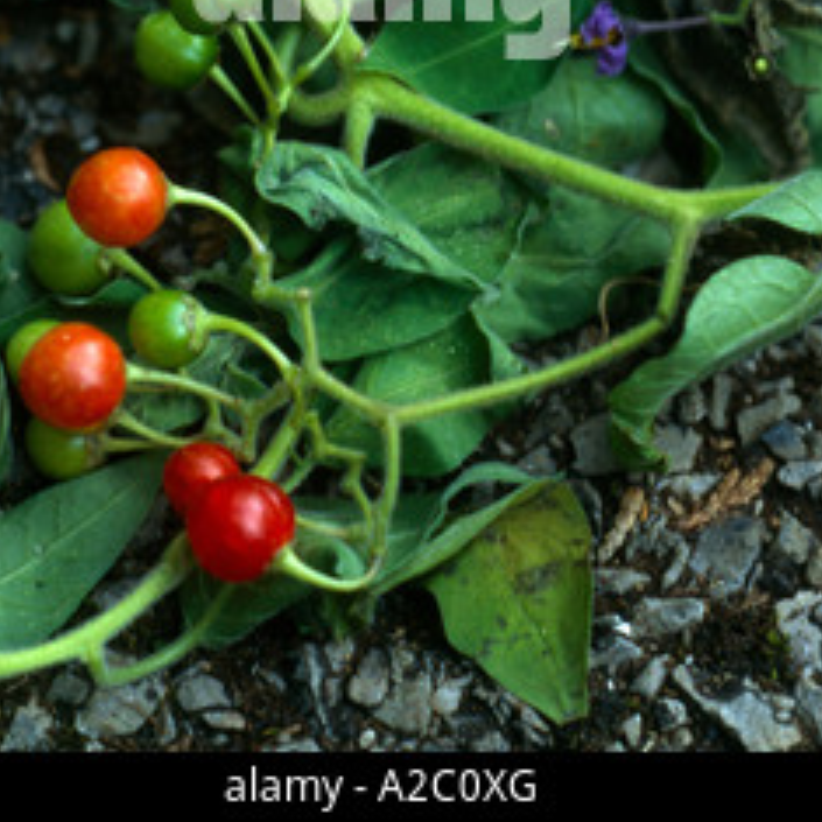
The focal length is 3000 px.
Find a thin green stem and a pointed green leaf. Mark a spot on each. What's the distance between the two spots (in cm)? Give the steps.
Thin green stem: pixel (575, 358), depth ≈ 29.5 cm
Pointed green leaf: pixel (526, 599), depth ≈ 28.9 cm
Difference in the image plane ≈ 2.3 cm
Depth difference = 29.5 − 28.9 = 0.6 cm
Distance = √(difference in the image plane² + depth difference²) = √(2.3² + 0.6²) = 2.4 cm
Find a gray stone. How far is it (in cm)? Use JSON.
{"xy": [750, 718], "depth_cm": 28.7}
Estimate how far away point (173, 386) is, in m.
0.288
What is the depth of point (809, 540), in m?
0.300
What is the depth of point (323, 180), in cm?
29.2
